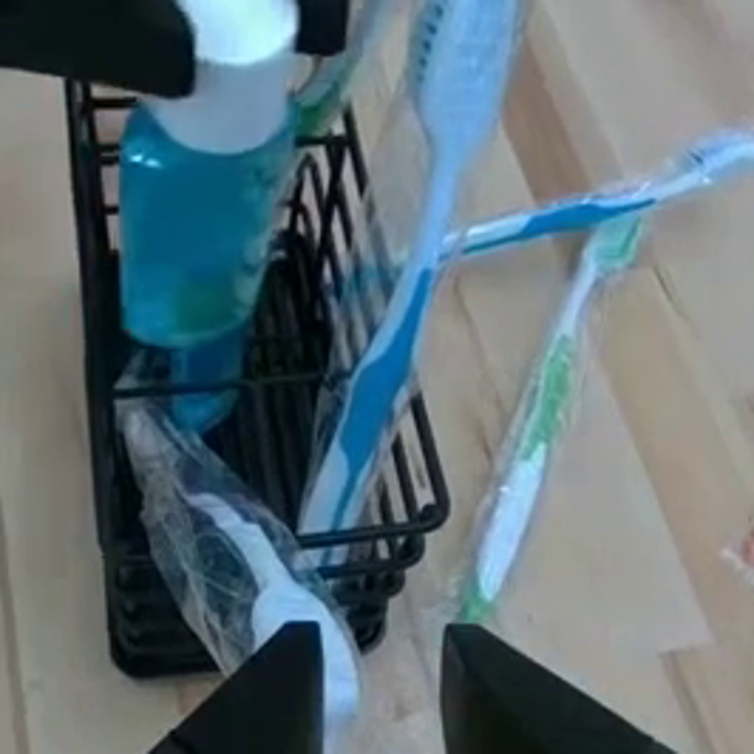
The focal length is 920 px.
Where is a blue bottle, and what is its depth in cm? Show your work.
Pixel: (211, 143)
Endpoints: (120, 183), (284, 186)
Apparent span = √((284 − 120)² + (186 − 183)²) = 164 px
Physical span ≈ 2.9 cm
Depth = focal length × physical span ÷ apparent span = 920 × 2.9 ÷ 164 = 16.3 cm
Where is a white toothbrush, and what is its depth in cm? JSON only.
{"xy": [460, 46], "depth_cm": 14.5}
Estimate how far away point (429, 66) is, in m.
0.148
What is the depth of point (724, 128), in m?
0.402
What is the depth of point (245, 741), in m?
0.074
